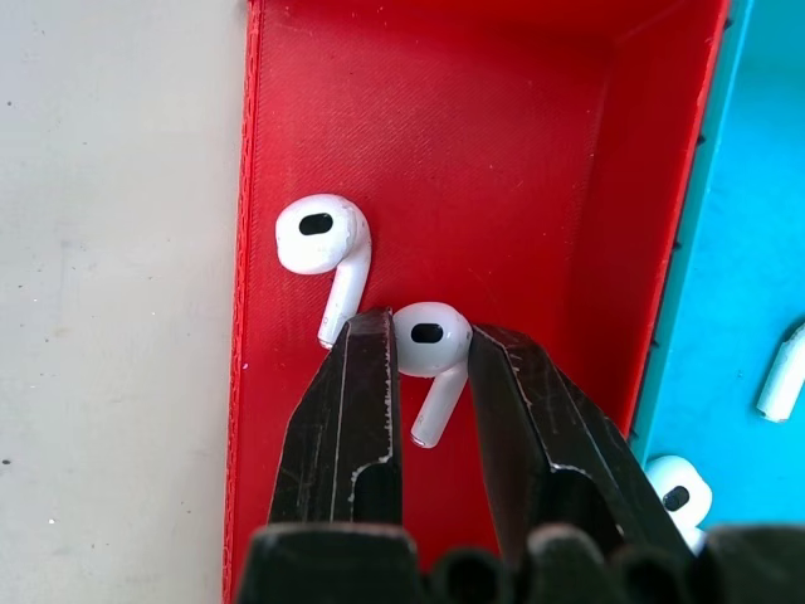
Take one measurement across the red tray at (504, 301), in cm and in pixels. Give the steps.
Real span ≈ 8.5 cm
Opposite edges: (236, 290), (655, 308)
Span in the image = sqrt((655 - 236)^2 + (308 - 290)^2) = 419 px
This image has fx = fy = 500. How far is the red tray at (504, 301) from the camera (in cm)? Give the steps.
Distance = focal length * real span / span in the image = 500 * 8.5 / 419 = 10.1 cm
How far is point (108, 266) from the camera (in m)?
0.103
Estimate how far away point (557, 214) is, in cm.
11.5
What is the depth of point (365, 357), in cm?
7.7
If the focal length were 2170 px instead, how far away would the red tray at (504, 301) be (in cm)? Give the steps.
Distance = focal length * real span / span in the image = 2170 * 8.5 / 419 = 44.0 cm
